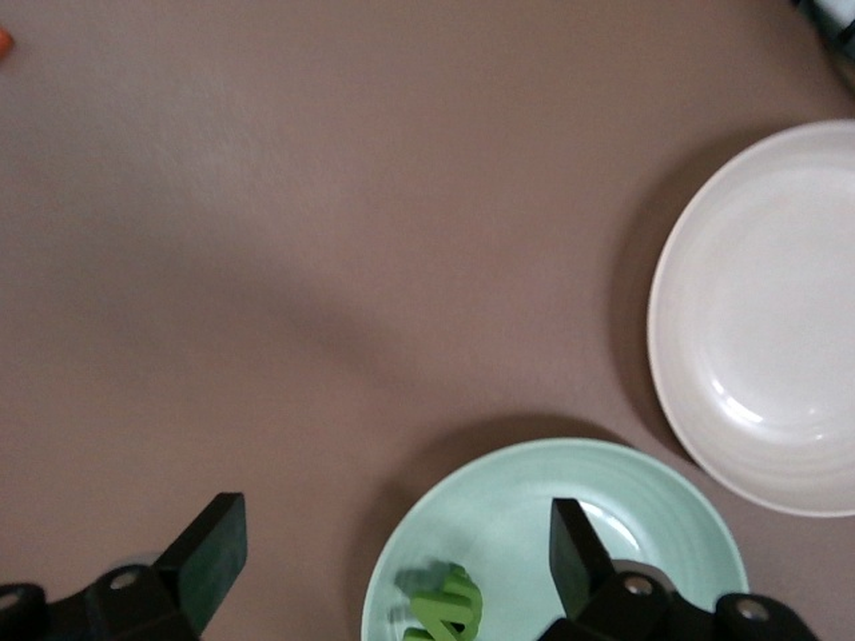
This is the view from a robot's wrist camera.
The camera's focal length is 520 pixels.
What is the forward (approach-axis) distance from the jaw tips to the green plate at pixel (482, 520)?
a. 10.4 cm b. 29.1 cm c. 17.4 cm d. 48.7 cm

a.

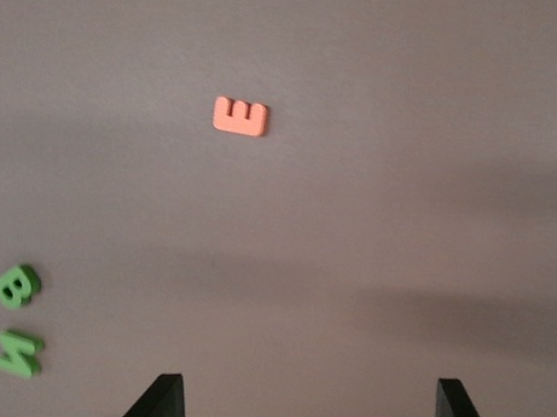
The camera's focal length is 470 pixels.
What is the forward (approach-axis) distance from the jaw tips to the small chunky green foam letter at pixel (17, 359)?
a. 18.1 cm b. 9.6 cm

a.

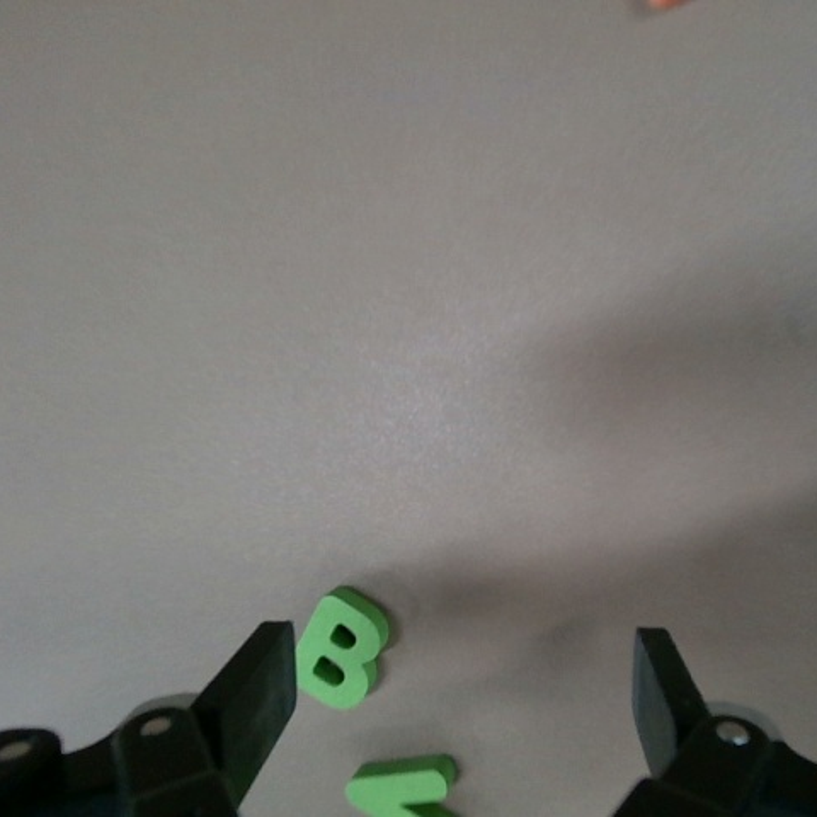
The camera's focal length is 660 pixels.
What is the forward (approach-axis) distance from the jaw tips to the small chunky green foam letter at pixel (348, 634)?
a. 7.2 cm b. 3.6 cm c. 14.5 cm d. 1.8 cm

b.

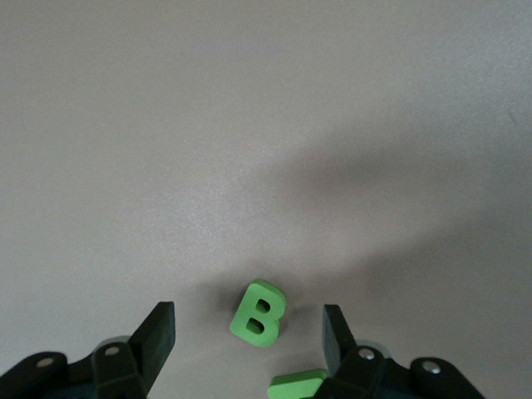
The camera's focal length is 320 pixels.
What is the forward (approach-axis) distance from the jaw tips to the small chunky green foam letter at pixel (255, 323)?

1.0 cm

